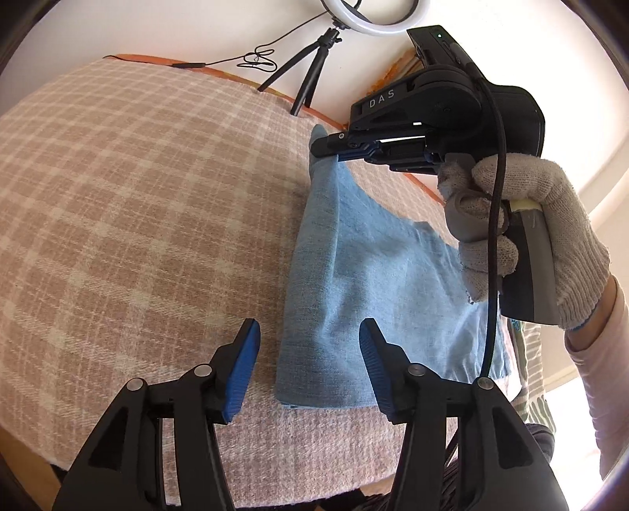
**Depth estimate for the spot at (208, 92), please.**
Looks like 28.0 centimetres.

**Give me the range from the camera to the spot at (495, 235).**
Its depth is about 8.8 centimetres.

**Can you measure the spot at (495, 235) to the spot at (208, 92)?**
The distance is about 39.6 centimetres.

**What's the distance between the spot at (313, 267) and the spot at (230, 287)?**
My estimate is 5.7 centimetres.

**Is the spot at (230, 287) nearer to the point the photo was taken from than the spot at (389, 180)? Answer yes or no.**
Yes

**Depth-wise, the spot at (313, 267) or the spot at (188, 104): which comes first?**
The closer one is the spot at (313, 267).

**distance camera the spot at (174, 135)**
I'd say 18.9 centimetres.

